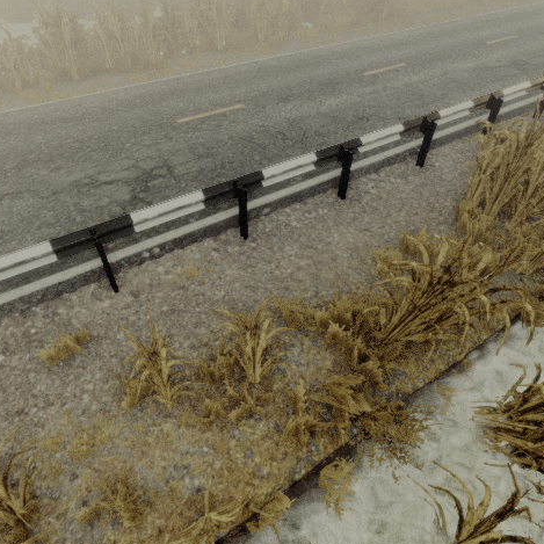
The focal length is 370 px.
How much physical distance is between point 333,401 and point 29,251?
3729 millimetres

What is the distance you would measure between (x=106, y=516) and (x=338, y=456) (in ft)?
7.06

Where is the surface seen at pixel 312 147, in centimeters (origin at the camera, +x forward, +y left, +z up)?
(751, -80, 254)

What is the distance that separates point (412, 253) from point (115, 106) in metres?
8.05

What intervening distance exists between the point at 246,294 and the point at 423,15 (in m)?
20.2

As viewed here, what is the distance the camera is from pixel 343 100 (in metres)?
9.26

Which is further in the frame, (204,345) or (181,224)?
(181,224)

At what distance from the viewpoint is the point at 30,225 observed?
5.50 m

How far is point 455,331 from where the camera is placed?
15.5ft

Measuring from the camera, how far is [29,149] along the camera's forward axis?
7.24 metres

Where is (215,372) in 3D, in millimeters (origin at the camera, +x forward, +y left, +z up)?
(3890, 606, -1042)

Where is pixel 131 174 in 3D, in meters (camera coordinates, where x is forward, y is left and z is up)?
(6.60, 2.61, 1.81)

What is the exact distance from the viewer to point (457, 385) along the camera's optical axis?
14.8 feet

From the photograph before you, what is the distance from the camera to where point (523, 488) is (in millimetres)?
4195

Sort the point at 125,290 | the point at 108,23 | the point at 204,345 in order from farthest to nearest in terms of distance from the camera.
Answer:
the point at 108,23 > the point at 125,290 > the point at 204,345

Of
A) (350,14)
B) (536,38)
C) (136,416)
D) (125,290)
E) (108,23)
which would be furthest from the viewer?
(350,14)

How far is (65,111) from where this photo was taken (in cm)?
882

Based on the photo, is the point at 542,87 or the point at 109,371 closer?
the point at 109,371

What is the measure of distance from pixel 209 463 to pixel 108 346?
71.1 inches

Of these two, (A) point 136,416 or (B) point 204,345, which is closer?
(A) point 136,416

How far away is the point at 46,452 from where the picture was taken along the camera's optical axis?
3441 millimetres

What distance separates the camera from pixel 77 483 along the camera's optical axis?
3.28m

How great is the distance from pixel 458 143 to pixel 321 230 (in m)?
4.38
